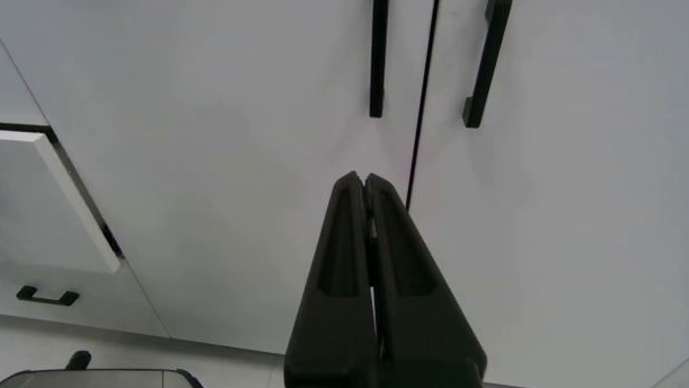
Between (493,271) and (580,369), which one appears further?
(580,369)

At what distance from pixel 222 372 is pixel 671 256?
2.347 ft

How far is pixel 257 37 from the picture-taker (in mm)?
305

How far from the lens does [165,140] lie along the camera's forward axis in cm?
38.4

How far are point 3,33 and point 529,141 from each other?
0.489 metres

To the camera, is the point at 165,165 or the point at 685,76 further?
the point at 165,165

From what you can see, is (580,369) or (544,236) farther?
(580,369)

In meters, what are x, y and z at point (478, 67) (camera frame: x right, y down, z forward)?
(0.108, -0.103, 0.301)

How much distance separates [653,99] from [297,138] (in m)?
0.303

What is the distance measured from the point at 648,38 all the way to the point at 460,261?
0.269 metres

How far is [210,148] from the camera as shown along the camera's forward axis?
15.05 inches

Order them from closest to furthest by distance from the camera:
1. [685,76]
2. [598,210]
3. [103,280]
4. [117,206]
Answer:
[685,76] → [598,210] → [117,206] → [103,280]

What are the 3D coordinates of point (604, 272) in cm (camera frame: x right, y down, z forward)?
(29.5, 8.9, 42.1)

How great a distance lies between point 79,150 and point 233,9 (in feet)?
0.856

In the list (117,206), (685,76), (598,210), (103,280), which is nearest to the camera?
(685,76)

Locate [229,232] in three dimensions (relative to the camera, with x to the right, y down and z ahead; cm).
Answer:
(-14.7, 5.0, 46.1)

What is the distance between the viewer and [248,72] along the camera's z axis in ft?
1.066

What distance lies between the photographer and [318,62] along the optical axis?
31.2 centimetres

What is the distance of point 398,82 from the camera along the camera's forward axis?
314mm

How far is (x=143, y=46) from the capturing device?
321 millimetres

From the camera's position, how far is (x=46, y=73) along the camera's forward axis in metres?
0.350

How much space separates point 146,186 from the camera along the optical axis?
1.408ft

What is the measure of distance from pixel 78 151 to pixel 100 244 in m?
0.158
